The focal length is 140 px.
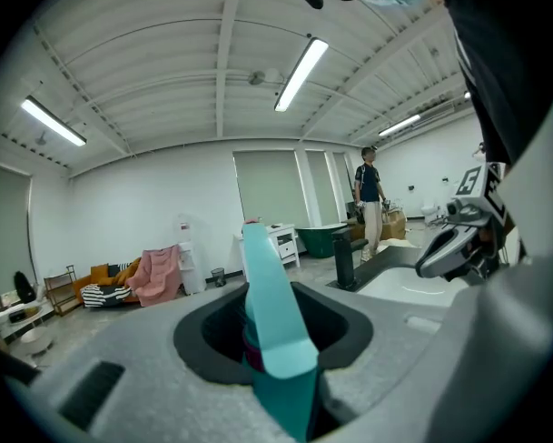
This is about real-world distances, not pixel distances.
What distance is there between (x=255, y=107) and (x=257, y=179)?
143.9 centimetres

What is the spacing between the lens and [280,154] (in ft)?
10.46

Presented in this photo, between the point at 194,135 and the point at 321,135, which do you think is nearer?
the point at 194,135

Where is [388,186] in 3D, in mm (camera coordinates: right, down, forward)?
(4179, -1259, 4244)

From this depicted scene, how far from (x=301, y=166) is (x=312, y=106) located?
141.1 cm

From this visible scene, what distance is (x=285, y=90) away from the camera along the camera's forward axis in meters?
1.40

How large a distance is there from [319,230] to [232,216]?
168.1cm

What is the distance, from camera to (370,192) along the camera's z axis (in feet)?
6.03

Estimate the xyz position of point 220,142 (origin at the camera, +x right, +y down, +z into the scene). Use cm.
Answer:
(-120.6, -170.2, 256.2)

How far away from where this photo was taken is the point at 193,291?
1.92m

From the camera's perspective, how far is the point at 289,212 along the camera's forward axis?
319.7cm

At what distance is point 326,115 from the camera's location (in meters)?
2.28

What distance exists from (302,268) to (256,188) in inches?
74.30

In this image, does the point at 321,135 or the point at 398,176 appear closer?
the point at 321,135

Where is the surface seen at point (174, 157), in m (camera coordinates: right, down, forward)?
(-2.031, -1.268, 2.197)

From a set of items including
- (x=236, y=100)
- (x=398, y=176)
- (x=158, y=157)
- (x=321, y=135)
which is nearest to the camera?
(x=236, y=100)

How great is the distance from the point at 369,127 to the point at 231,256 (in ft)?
15.62

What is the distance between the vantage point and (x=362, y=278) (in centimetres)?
42.8

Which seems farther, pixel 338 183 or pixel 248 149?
pixel 338 183

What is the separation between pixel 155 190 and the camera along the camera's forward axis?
205.5cm

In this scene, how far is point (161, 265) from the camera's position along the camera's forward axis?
1.66 meters

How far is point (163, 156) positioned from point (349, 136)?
4.95 metres

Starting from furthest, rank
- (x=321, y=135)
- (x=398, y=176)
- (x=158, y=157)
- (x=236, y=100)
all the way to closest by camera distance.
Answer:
(x=398, y=176) → (x=321, y=135) → (x=158, y=157) → (x=236, y=100)
